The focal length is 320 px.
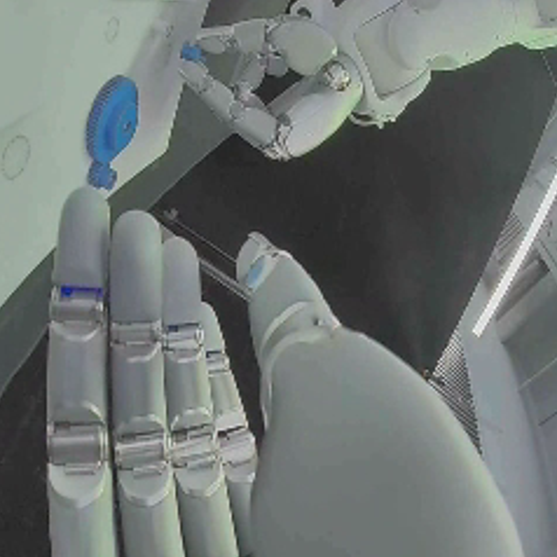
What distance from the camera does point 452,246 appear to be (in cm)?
112.5

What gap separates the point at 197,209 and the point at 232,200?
5.33 inches

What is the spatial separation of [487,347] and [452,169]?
225.2cm

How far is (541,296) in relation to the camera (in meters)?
2.796

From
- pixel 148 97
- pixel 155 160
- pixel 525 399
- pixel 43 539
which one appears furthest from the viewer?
pixel 525 399

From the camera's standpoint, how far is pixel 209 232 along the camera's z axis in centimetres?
120.4

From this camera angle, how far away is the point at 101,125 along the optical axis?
0.229 m

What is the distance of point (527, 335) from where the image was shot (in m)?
2.811

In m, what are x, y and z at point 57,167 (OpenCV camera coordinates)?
(-0.165, -0.075, 0.210)

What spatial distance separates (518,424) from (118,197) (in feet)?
10.039

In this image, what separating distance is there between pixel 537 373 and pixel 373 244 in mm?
2760

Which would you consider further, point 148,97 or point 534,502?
point 534,502

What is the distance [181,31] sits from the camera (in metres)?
0.293

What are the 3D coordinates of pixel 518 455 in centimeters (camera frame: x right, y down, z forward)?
(189.7, 101.1, 187.7)

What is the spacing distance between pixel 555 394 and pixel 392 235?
2697 mm

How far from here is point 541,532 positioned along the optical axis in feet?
4.985

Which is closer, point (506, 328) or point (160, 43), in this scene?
point (160, 43)

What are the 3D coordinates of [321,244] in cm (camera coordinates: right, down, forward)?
(15.8, -10.3, 118.5)

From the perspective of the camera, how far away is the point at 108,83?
226 millimetres

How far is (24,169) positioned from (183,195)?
1007mm

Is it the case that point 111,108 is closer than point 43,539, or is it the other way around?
point 111,108

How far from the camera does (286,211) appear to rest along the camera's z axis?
1.142 metres

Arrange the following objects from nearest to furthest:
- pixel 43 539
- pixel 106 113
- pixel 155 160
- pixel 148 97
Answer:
pixel 106 113 → pixel 148 97 → pixel 155 160 → pixel 43 539
